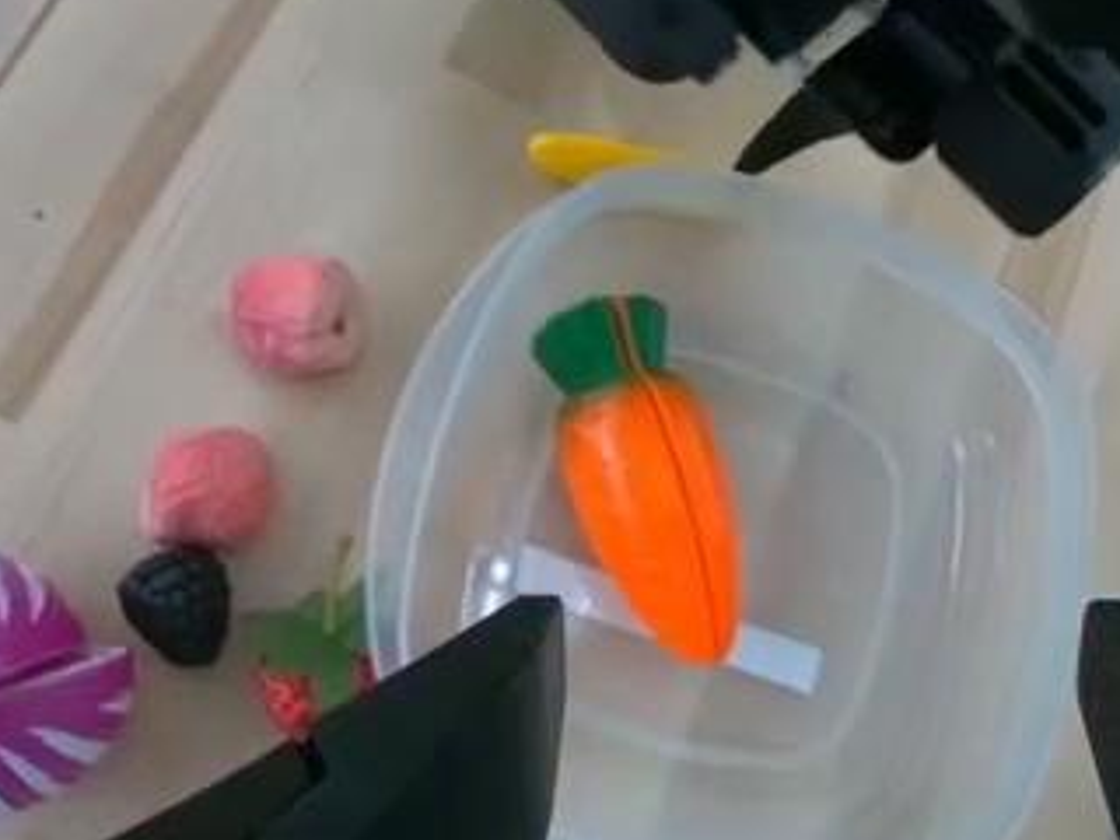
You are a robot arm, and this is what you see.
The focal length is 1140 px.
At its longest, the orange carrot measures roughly 0.091 m.
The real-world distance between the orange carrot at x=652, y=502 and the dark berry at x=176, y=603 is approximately 0.108 m.
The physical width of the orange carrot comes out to 0.039 m.
